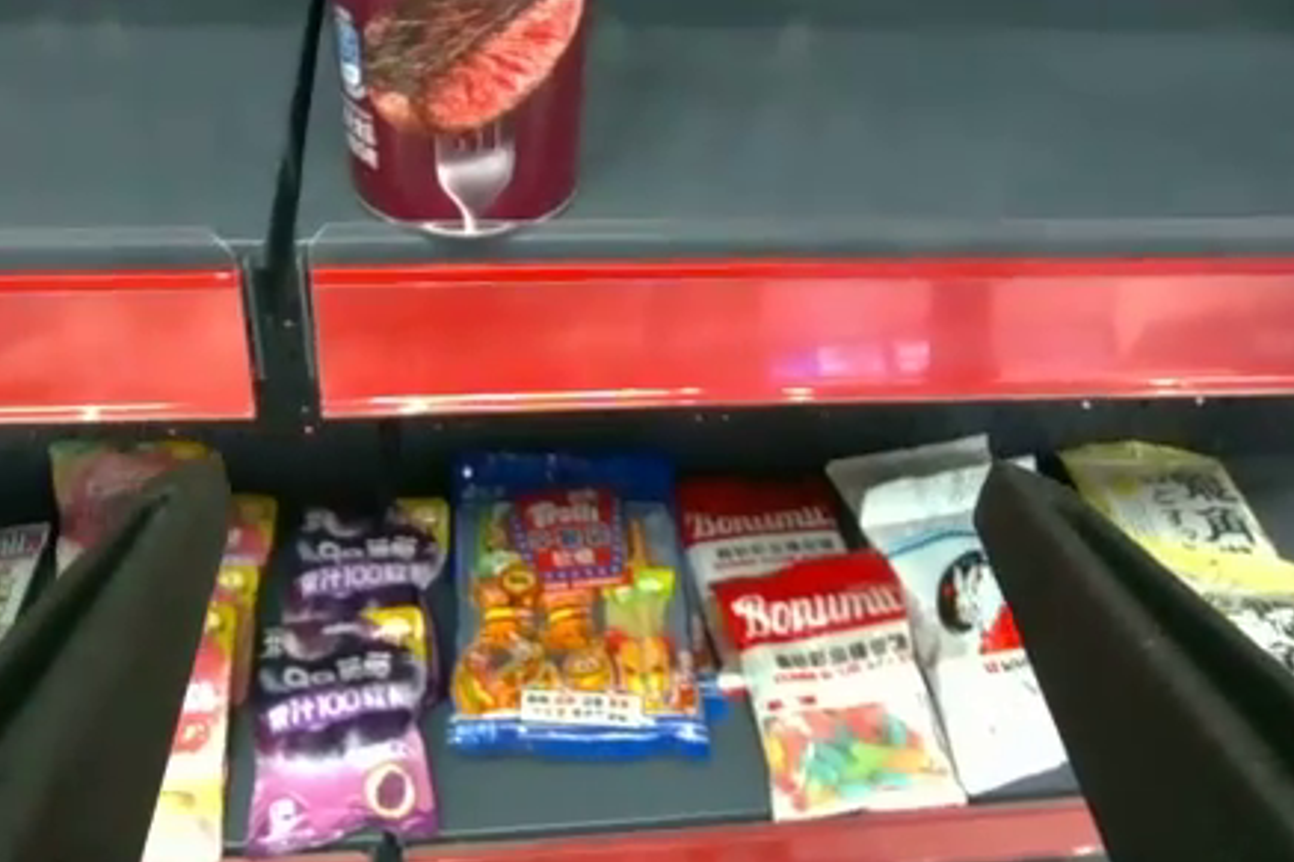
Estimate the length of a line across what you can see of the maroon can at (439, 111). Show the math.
Real span ~ 5.9 cm
Opposite edges: (344, 111), (578, 111)
Span in pixels = 578 - 344 = 234 px
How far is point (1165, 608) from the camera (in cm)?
10.0
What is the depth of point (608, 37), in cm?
34.7
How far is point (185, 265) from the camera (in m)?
0.248
